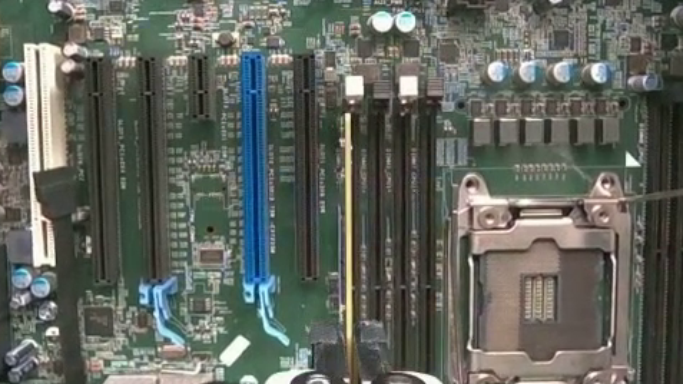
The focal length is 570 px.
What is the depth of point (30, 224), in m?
0.233
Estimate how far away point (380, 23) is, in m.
0.222
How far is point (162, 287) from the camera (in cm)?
22.4
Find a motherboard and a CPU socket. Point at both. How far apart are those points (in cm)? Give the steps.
Motherboard: at (500, 141), depth ≈ 22.6 cm
CPU socket: at (537, 294), depth ≈ 23.4 cm
Difference across the image ≈ 6.6 cm
Depth difference = 23.4 − 22.6 = 0.8 cm
Distance = √(difference across the image² + depth difference²) = √(6.6² + 0.8²) = 6.6 cm
